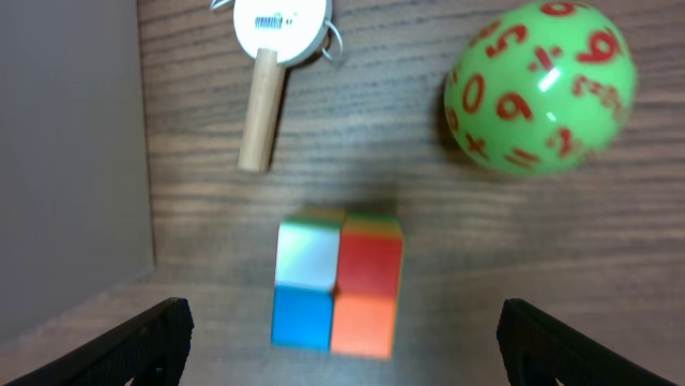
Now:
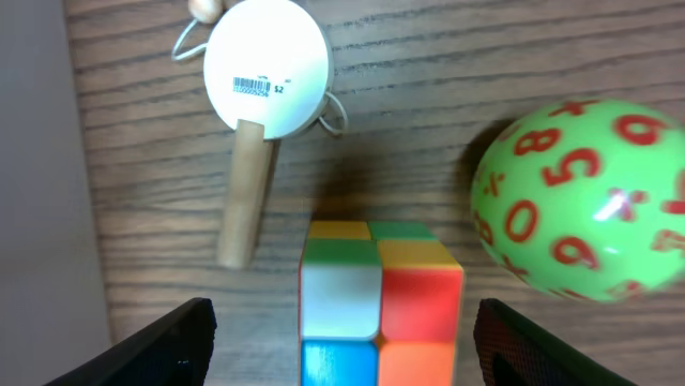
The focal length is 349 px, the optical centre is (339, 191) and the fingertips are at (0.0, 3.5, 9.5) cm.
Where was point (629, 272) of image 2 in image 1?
[557, 117]
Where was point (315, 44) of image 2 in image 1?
out of view
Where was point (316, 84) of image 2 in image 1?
[317, 14]
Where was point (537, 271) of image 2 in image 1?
[490, 137]
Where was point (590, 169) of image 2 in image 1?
[519, 37]
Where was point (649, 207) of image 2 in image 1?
[566, 58]
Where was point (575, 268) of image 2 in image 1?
[516, 122]
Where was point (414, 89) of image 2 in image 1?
[401, 27]
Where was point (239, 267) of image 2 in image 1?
[256, 170]
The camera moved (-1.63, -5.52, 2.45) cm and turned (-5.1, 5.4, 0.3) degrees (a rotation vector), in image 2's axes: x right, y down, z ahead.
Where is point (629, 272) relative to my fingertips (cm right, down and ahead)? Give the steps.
In image 1: (557, 117)
Lens distortion: small
With the camera's turn undone = (557, 117) rotated by (5.1, -5.4, -0.3) degrees = (517, 88)
Parallax in y = 88 - 272 = -184 px
Pixels from centre = 88 - 191 = -103 px
Depth = (focal length * move down - pixels from centre * move ahead) / parallax = (349 * (-5.52) - (-103) * 2.45) / (-184) = (-1926.48 - (-252.35)) / (-184) = -1674.13 / (-184) = 9.1 cm
Right of the camera = (x - centre x) * depth / focal length = (629 - 339) * 9.1 / 349 = 7.6 cm
Down from the camera = (y - centre y) * depth / focal length = (272 - 191) * 9.1 / 349 = 2.1 cm
From the fingertips = (right, down, depth) - fingertips = (7.6, 2.1, 9.1) - (0.0, 3.5, 9.5) = (7.6, -1.4, -0.4) cm
Between the fingers? no
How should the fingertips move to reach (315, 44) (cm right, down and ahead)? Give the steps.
In image 1: out of view, so can't triangulate
Depth: about 12.0 cm
Right of the camera = (x - centre x) * depth / focal length = (315 - 339) * 12.0 / 349 = -0.8 cm
Down from the camera = (y - centre y) * depth / focal length = (44 - 191) * 12.0 / 349 = -5.1 cm
From the fingertips = (right, down, depth) - fingertips = (-0.8, -5.1, 12.0) - (0.0, 3.5, 9.5) = (-0.8, -8.6, 2.5) cm
Between the fingers? no
